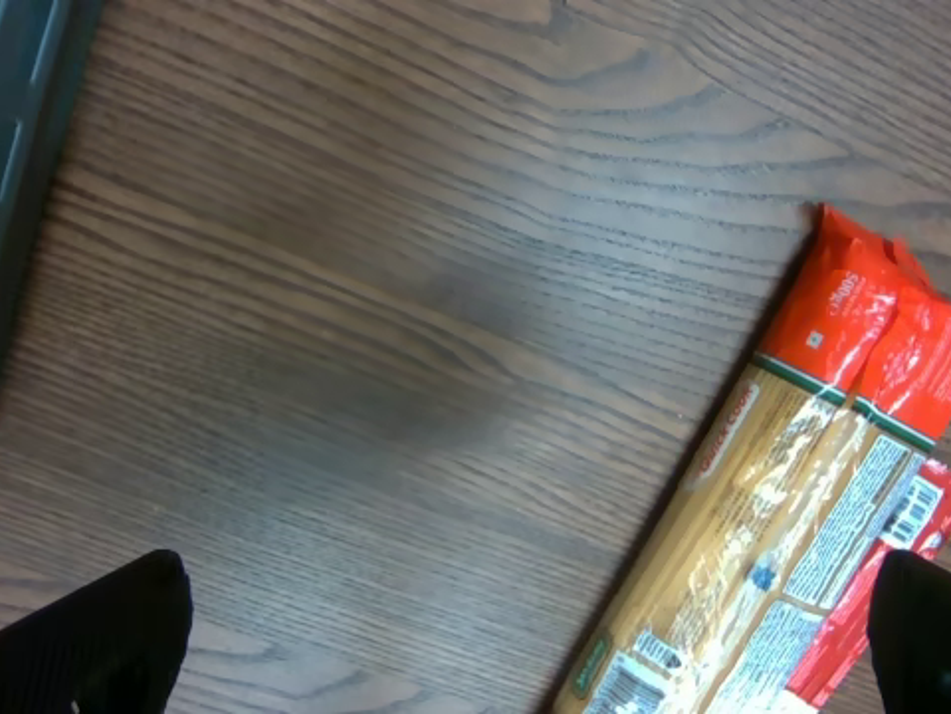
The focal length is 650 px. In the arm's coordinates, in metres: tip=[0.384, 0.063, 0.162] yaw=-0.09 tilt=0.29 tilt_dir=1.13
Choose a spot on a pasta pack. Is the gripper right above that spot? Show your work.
Pasta pack: pixel (815, 498)
Going straight down, the gripper lands at: (475, 363)
Offset right in the image ≈ 0.133 m
Offset up in the image ≈ -0.049 m
Image right, in the arm's axes = (cos(yaw), sin(yaw)) = (cos(-0.09), sin(-0.09)) = (0.996, -0.090)
Image up, in the arm's axes = (-sin(yaw), cos(yaw)) = (0.090, 0.996)
Move = offset right × image right + offset up × image up = 0.133 × (0.996, -0.090) + (-0.049) × (0.090, 0.996) = (0.128, -0.061) m
Goal = tip + move = (0.384, 0.063) + (0.128, -0.061) = (0.512, 0.002) m
Length of the move = √(0.128² + (-0.061)²) = 0.142 m
Lined up (within 0.02 m)? 0.142 ≥ 0.02, so no
